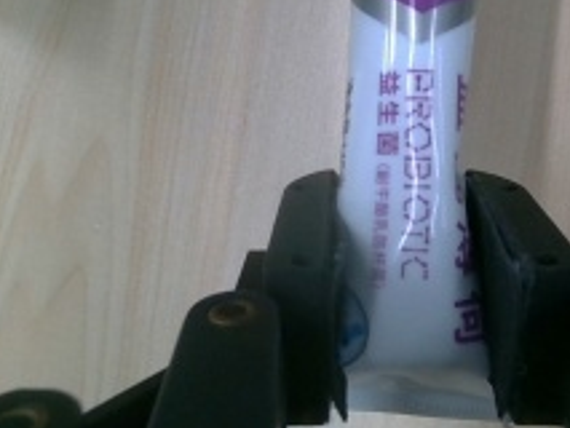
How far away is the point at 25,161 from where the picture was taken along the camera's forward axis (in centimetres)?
20.1

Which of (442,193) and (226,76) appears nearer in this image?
(442,193)

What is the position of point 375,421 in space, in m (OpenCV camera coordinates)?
(0.026, 0.059, 0.167)

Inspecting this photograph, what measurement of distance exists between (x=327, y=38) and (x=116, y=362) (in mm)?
120

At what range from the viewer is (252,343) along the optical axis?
67mm

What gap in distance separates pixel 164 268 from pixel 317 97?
0.232 feet

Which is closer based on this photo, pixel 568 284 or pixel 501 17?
pixel 568 284

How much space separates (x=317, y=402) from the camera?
0.257 feet

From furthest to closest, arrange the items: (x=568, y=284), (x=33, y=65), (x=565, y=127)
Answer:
(x=33, y=65)
(x=565, y=127)
(x=568, y=284)

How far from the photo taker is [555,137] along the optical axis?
0.495 ft

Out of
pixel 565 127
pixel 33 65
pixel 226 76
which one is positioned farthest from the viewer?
pixel 33 65

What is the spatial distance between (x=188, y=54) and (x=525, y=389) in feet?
0.472

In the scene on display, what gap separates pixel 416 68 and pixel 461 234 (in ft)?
0.086

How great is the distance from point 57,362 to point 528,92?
0.549 ft

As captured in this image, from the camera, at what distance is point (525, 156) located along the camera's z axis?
153 mm

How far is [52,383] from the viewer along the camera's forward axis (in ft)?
0.650

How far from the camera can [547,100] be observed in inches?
5.96

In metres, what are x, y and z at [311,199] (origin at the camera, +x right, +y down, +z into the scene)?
(0.005, -0.002, 0.095)

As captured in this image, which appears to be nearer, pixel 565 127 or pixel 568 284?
pixel 568 284

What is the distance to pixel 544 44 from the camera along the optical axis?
0.498ft

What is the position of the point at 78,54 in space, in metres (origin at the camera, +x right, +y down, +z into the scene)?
(-0.067, -0.052, 0.195)

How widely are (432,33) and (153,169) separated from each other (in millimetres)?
121

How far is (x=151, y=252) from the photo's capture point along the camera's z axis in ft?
0.614
